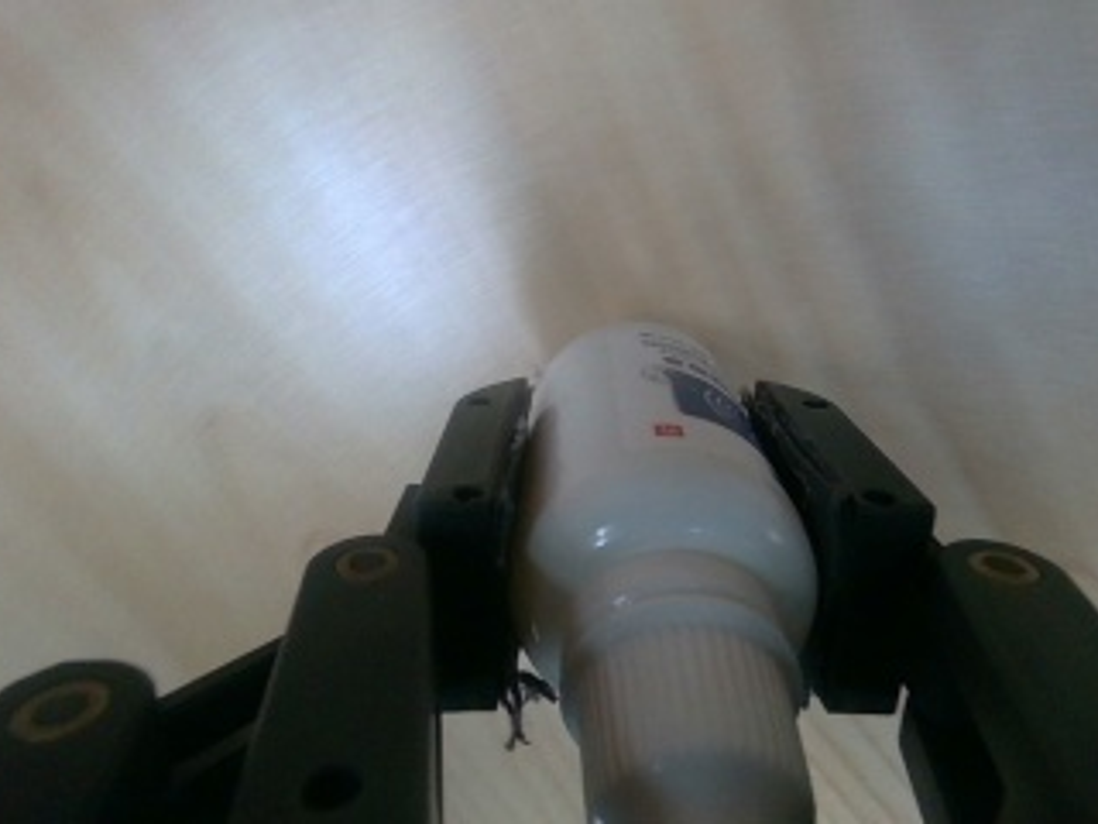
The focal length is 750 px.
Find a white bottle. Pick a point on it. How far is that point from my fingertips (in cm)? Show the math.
Where the fingertips would meet: pixel (624, 455), depth ~ 11.2 cm
White bottle: pixel (663, 557), depth ~ 7.0 cm
Forward = object depth - fingertip depth = 7.0 - 11.2 = -4.2 cm
Right of the fingertips ~ 0.0 cm
Down from the fingertips ~ 0.7 cm
Distance = sqrt(forward**2 + right**2 + down**2) = sqrt((-4.2)**2 + 0.0**2 + 0.7**2) = 4.3 cm
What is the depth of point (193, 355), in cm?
12.9
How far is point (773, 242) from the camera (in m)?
0.118
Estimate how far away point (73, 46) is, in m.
0.110
